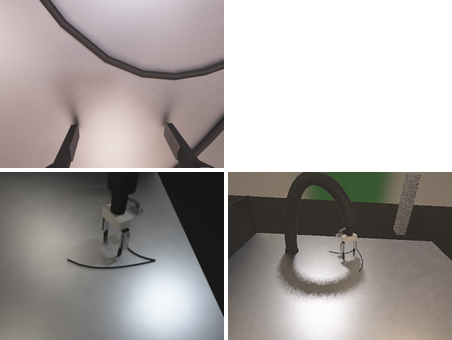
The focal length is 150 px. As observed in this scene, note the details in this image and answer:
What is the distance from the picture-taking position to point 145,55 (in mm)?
115

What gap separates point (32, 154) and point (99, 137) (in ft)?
0.24

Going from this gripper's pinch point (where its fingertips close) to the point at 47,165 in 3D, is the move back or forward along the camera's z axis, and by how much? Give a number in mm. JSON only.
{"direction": "forward", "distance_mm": 23}

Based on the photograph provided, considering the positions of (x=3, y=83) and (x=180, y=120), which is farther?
(x=180, y=120)

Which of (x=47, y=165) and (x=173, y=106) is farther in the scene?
(x=47, y=165)

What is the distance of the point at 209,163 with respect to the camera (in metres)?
0.17

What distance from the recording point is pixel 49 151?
15.4 centimetres

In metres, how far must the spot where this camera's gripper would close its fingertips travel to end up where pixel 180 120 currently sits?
0.06

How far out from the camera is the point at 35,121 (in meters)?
0.14

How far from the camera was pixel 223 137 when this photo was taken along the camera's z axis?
15.3 centimetres

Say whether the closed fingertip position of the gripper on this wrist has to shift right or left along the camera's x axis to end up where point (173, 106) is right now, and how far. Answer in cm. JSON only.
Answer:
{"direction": "right", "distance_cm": 4.7}

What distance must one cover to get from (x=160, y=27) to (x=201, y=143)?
0.12 metres

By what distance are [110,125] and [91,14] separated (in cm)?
9.6

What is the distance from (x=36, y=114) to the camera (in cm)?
13.5

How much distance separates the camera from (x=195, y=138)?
0.15 m

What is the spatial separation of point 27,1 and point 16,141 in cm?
12.6

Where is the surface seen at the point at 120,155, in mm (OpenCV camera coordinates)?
(9, 76, 159)

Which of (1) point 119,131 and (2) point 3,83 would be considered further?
(1) point 119,131

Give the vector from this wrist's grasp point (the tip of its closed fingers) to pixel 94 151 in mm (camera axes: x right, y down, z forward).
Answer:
(-28, 27, 16)

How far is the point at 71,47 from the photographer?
111mm

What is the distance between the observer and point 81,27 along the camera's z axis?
106mm

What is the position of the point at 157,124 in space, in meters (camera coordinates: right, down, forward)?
(0.043, 0.039, 0.144)

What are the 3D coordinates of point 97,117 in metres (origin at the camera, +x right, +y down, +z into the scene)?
(-0.014, 0.031, 0.138)

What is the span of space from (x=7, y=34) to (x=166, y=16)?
0.11m

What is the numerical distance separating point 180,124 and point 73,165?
4.72 inches
